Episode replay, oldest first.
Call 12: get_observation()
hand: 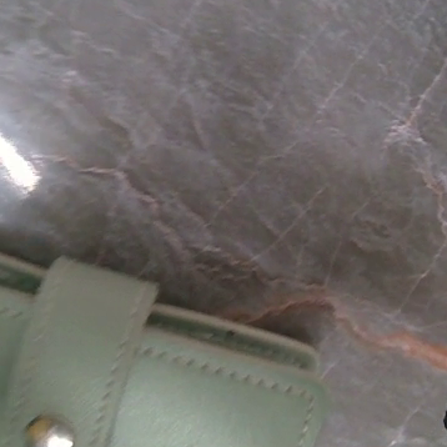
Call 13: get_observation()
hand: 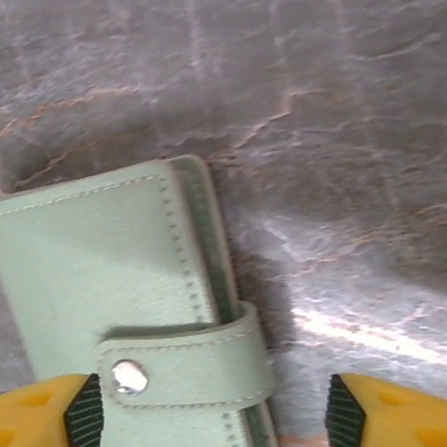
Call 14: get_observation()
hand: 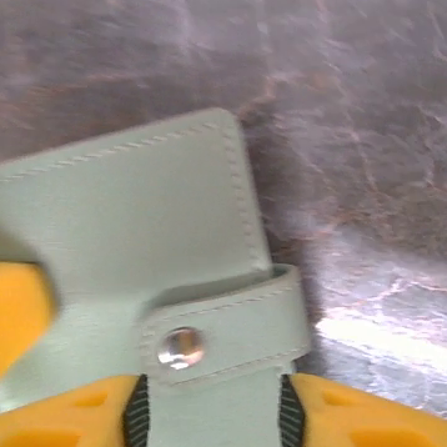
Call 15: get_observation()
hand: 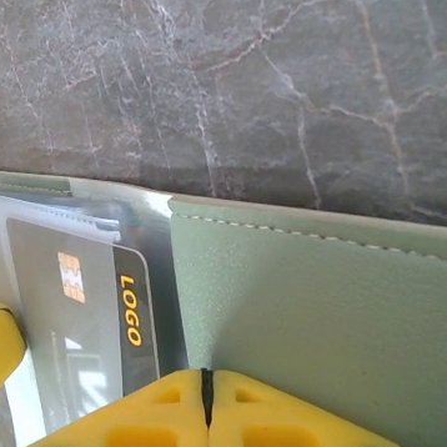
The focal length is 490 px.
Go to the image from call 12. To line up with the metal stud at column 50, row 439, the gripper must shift left.
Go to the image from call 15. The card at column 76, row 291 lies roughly 0.04 metres from the fingertips.
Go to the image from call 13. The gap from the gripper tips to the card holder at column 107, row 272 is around 0.05 metres.
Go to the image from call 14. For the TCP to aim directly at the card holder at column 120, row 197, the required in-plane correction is 0.02 metres to the left and 0.03 metres up.
